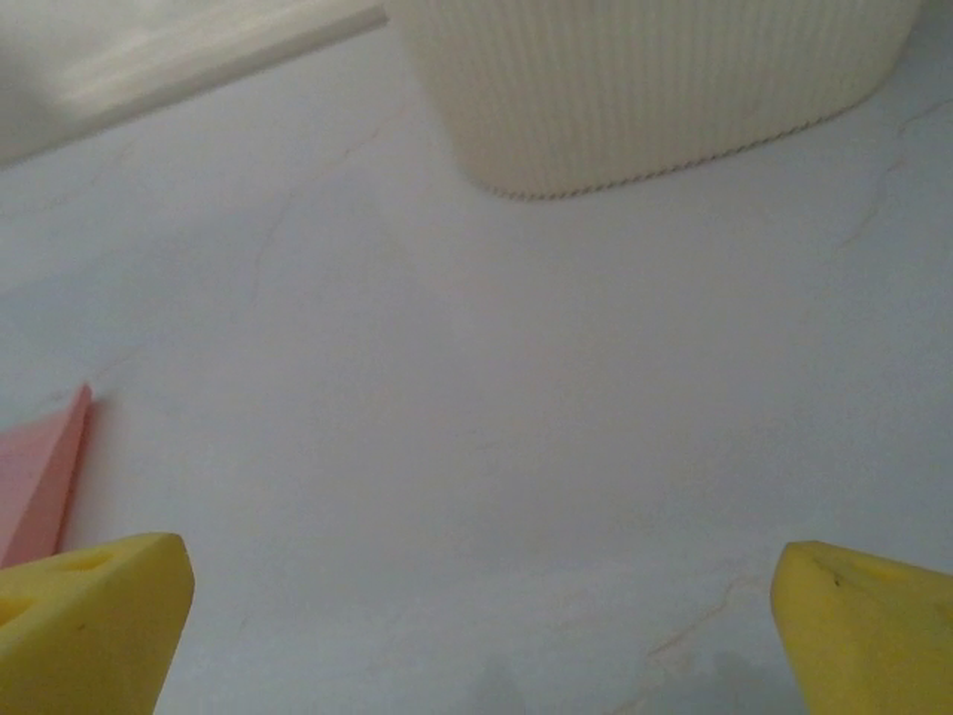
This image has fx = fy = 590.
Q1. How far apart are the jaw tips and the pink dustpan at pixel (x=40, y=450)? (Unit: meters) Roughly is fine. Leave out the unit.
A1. 0.25

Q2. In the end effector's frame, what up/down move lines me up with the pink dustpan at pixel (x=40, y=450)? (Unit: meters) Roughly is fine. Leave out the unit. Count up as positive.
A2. -0.08

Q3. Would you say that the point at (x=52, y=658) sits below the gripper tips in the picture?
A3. yes

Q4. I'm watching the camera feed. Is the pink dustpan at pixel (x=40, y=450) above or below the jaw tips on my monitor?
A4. above

